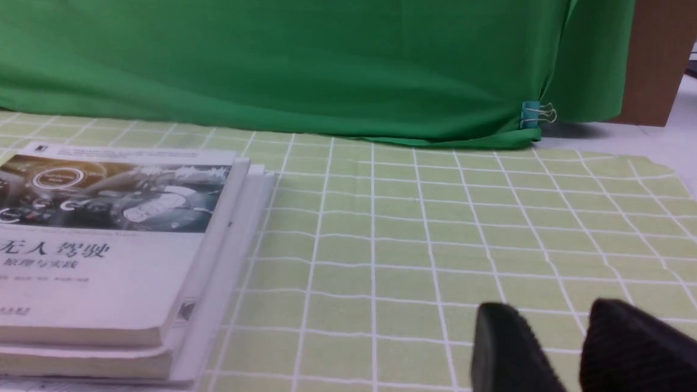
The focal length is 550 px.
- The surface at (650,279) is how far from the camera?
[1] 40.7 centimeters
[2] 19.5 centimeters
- 1
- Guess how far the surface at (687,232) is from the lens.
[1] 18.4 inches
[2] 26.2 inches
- 1
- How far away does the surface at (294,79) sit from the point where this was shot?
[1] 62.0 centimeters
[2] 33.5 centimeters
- 1
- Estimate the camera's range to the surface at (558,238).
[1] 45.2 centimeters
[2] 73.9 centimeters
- 1
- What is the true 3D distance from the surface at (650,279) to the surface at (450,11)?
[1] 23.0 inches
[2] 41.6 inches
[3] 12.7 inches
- 3
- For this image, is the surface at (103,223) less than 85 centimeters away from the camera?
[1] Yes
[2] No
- 1
